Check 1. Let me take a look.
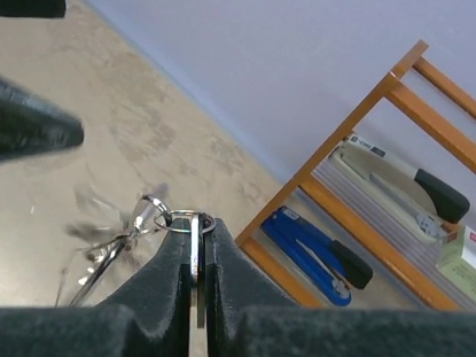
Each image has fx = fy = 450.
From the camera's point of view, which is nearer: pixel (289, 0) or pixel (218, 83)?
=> Pixel (289, 0).
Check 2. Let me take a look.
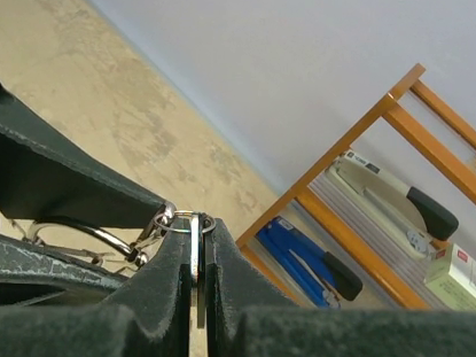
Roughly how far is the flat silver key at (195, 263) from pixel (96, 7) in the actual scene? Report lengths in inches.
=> 30.7 in.
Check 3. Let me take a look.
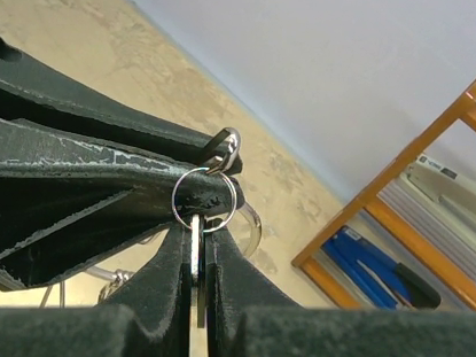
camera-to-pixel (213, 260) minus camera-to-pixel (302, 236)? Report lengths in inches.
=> -20.4 in.
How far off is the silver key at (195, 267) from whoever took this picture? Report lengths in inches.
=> 4.2 in.
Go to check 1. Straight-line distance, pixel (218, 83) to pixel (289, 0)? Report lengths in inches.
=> 6.9 in.
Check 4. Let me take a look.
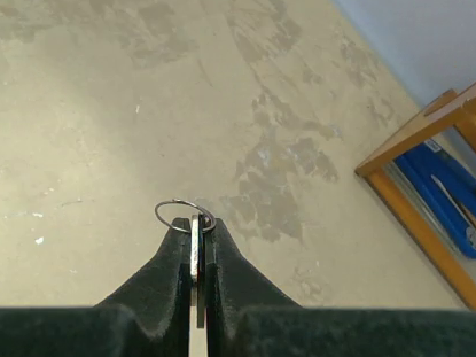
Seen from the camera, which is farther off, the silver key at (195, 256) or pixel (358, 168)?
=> Pixel (358, 168).
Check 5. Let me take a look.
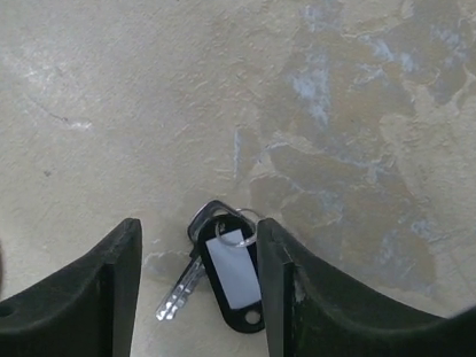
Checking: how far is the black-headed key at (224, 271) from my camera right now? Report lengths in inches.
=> 7.0 in.
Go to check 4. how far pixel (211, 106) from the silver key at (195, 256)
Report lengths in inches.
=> 14.9 in.
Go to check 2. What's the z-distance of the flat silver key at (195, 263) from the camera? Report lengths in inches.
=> 4.2 in.
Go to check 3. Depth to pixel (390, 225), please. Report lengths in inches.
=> 18.3 in.
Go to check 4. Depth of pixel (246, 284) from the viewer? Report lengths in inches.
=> 3.6 in.
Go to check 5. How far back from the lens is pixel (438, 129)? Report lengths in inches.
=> 7.2 in.
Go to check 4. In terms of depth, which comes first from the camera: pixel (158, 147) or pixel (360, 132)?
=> Pixel (158, 147).
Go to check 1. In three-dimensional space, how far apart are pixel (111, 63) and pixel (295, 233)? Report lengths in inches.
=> 15.0 in.
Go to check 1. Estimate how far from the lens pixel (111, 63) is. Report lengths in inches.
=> 27.2 in.
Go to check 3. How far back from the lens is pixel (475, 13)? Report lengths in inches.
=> 20.7 in.
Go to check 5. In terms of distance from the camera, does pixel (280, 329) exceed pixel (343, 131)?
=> No.
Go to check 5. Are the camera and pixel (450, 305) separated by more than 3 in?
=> Yes.
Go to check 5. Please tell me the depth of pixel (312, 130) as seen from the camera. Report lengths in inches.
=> 7.1 in.
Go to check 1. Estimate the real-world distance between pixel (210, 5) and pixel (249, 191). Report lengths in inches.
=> 11.3 in.
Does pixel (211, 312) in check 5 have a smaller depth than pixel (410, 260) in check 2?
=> Yes.
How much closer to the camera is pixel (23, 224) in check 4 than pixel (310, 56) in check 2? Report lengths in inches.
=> 11.2 in.
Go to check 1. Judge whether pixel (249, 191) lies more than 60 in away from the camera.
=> No.
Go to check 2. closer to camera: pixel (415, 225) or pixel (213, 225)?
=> Pixel (213, 225).
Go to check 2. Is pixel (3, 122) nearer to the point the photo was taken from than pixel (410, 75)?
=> Yes.
